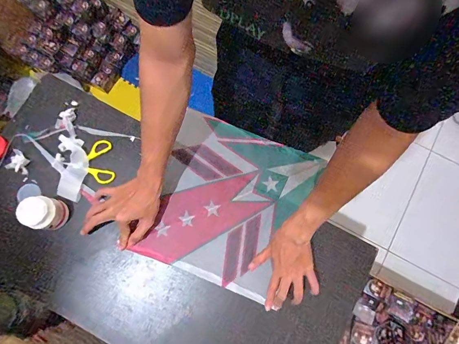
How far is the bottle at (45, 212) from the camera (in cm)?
58.3
